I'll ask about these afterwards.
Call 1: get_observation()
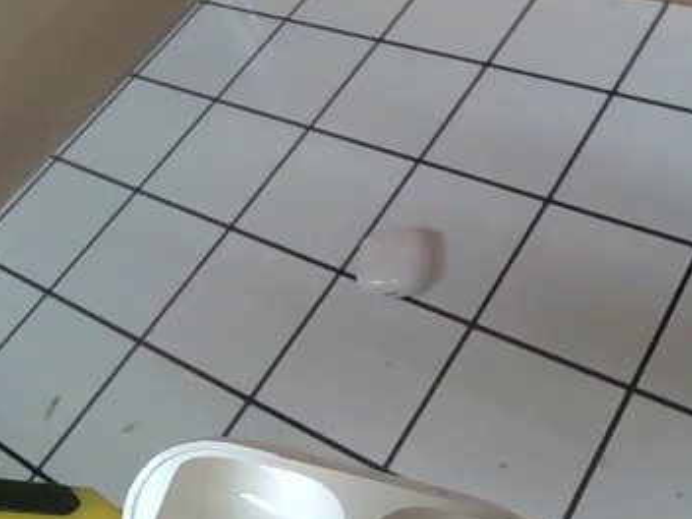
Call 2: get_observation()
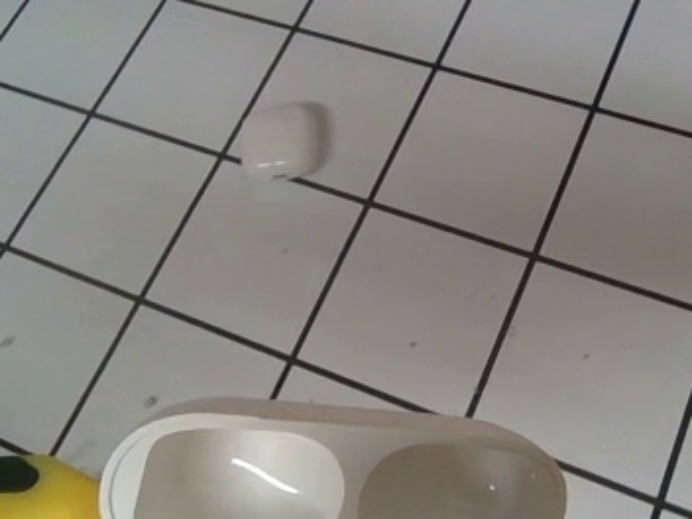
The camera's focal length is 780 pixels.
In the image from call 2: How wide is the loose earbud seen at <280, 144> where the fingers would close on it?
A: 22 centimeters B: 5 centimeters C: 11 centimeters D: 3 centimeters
B: 5 centimeters
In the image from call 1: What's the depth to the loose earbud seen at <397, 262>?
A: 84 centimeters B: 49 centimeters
B: 49 centimeters
